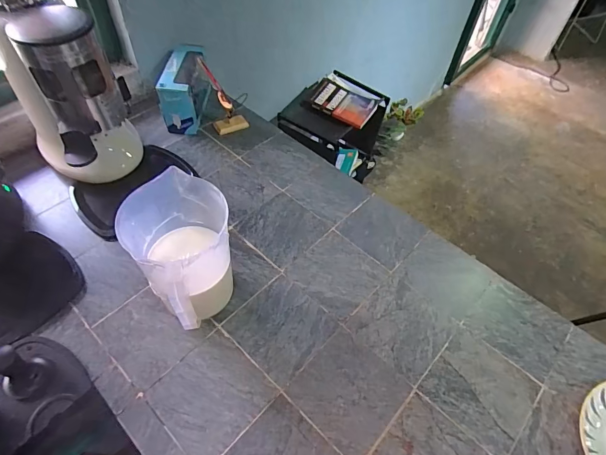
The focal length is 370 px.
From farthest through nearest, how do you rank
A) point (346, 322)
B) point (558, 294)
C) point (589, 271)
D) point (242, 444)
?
point (589, 271), point (558, 294), point (346, 322), point (242, 444)

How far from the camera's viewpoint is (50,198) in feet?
2.88

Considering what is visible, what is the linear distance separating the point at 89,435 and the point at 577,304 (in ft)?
7.15

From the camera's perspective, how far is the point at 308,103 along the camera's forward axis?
1478 mm

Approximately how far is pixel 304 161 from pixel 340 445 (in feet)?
2.01

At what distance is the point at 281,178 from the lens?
874 millimetres

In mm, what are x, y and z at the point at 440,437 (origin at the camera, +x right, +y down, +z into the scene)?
(203, 312, 552)

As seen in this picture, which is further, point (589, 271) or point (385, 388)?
point (589, 271)

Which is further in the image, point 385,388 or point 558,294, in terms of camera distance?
point 558,294

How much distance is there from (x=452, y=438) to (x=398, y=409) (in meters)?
0.09

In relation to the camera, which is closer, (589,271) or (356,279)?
(356,279)

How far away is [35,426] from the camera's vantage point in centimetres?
53.2

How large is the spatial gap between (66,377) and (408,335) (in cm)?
55.1

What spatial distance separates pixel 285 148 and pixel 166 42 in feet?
1.53

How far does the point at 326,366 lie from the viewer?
1.974 ft

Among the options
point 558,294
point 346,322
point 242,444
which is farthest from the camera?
point 558,294

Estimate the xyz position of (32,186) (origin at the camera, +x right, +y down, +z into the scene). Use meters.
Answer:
(-0.630, -0.095, 0.866)

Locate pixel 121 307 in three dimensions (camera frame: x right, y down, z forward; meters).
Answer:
(-0.321, 0.141, 0.660)

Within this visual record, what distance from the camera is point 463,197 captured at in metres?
2.34

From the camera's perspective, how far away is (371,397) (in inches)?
22.72

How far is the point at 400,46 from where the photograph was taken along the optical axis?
2.49m

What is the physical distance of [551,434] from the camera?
1.851ft

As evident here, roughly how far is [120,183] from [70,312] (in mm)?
337
